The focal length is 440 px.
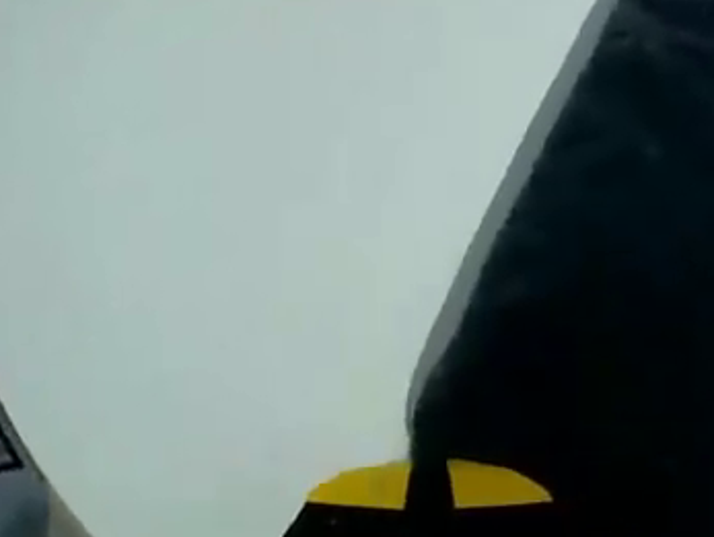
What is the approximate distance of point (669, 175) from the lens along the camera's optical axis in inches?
4.07

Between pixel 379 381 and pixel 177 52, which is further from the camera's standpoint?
pixel 177 52

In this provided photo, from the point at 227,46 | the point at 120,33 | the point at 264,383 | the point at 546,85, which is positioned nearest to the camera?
the point at 546,85

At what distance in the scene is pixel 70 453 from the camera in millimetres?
187

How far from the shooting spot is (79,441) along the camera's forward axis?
184 mm

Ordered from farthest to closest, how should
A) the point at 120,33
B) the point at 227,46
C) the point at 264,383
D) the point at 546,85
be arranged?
the point at 120,33 → the point at 227,46 → the point at 264,383 → the point at 546,85

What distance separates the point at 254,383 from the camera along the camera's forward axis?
15.0cm

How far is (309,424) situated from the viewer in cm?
14.1

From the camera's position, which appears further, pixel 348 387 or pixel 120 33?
pixel 120 33

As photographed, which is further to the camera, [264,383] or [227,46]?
[227,46]

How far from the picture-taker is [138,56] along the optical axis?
7.67 inches

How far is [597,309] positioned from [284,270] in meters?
0.10

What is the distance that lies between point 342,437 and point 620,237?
4.22 inches

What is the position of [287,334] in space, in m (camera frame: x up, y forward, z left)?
(-0.022, 0.147, 0.024)

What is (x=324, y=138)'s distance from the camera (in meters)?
0.15

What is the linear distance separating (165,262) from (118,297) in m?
0.04

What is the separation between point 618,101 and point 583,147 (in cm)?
2.1

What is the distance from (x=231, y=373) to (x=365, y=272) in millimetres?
63

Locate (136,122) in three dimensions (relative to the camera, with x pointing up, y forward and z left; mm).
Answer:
(70, 186, 110)

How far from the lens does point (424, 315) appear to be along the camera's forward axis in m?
0.13

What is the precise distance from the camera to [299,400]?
143 mm

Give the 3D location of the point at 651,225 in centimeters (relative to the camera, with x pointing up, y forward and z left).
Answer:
(1.3, 10.5, -8.4)

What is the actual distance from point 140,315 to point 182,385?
3.6cm
